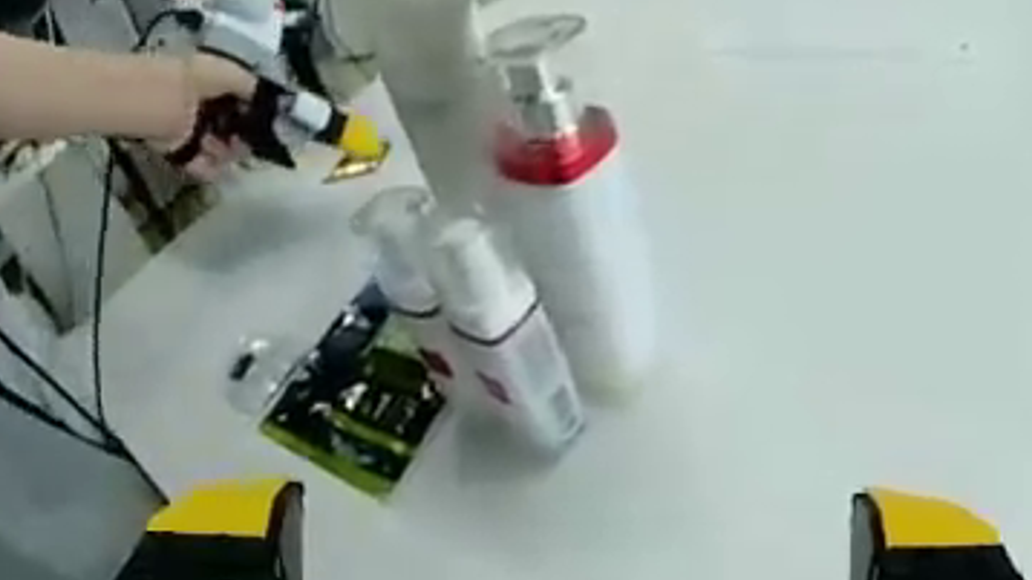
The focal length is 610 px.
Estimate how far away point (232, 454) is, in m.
0.29
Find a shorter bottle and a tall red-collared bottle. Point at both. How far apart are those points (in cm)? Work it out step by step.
Shorter bottle: at (505, 344), depth ≈ 21.0 cm
Tall red-collared bottle: at (563, 200), depth ≈ 20.9 cm
Gap in the image plane ≈ 5.5 cm
Depth gap = 21.0 − 20.9 = 0.1 cm
Distance = √(gap in the image plane² + depth gap²) = √(5.5² + 0.1²) = 5.5 cm
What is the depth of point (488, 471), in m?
0.25
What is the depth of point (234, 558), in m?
0.07
